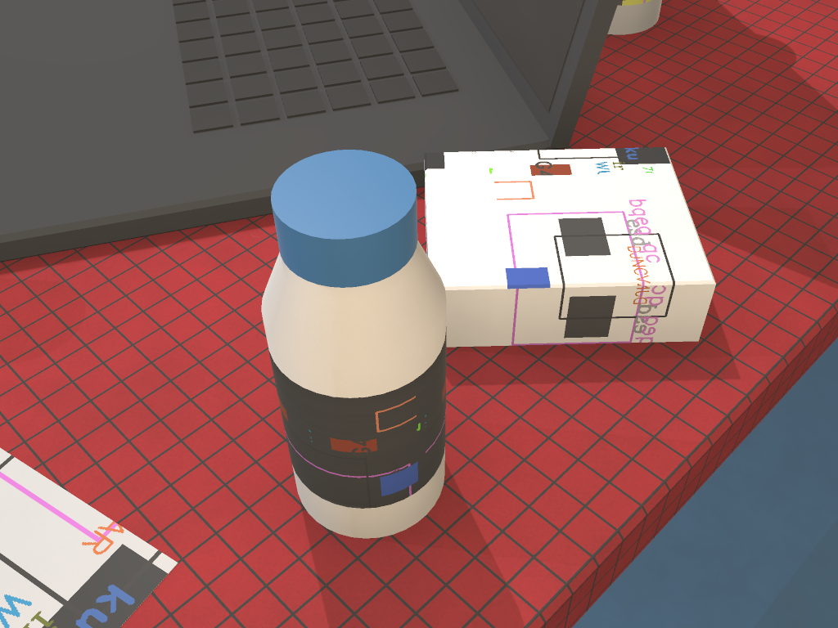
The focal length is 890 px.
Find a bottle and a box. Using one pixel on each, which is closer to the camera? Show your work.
Bottle: pixel (358, 343), depth ≈ 18.8 cm
Box: pixel (565, 247), depth ≈ 28.1 cm
Comparison: 18.8 < 28.1
Closer: bottle
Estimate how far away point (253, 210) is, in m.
0.332
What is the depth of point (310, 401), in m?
0.201
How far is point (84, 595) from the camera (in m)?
0.229
